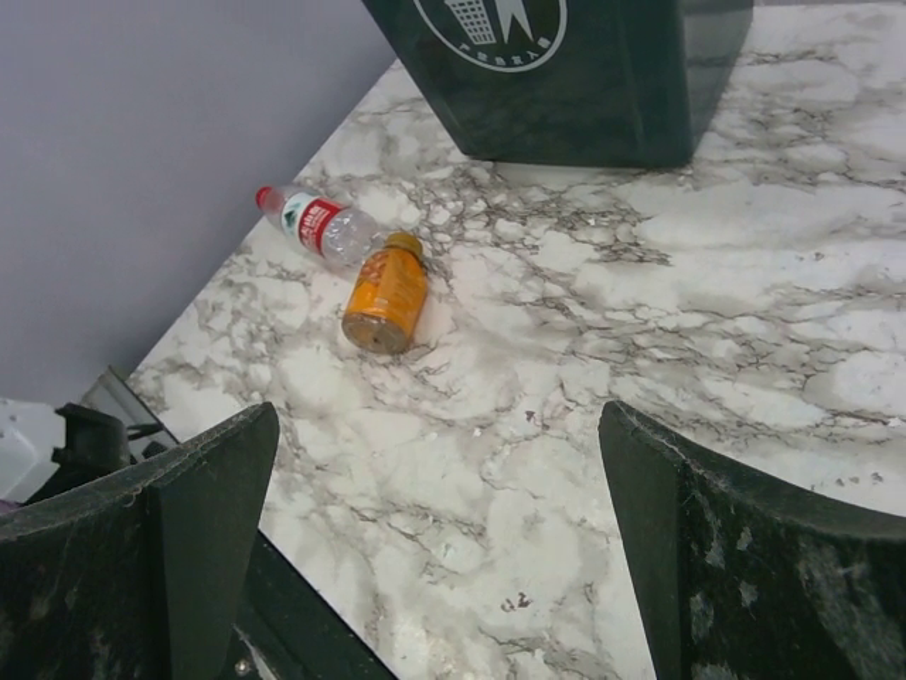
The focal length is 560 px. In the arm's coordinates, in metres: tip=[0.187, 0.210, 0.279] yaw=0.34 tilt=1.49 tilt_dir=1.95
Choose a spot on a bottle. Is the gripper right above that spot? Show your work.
Bottle: pixel (385, 305)
Spot straight below the gripper: (625, 596)
Gap right in the picture ≈ -0.157 m
Gap up in the picture ≈ 0.243 m
Picture right, in the arm's axes = (cos(yaw), sin(yaw)) = (cos(0.34), sin(0.34)) = (0.943, 0.333)
Picture up, in the arm's axes = (-sin(yaw), cos(yaw)) = (-0.333, 0.943)
Move = gap right * picture right + gap up * picture up = -0.157 * (0.943, 0.333) + 0.243 * (-0.333, 0.943) = (-0.229, 0.177) m
Target = tip + move = (0.187, 0.210) + (-0.229, 0.177) = (-0.042, 0.387) m
Distance to move = sqrt((-0.229)^2 + 0.177^2) = 0.289 m
Lined up (within 0.02 m)? 0.289 >= 0.02, so no
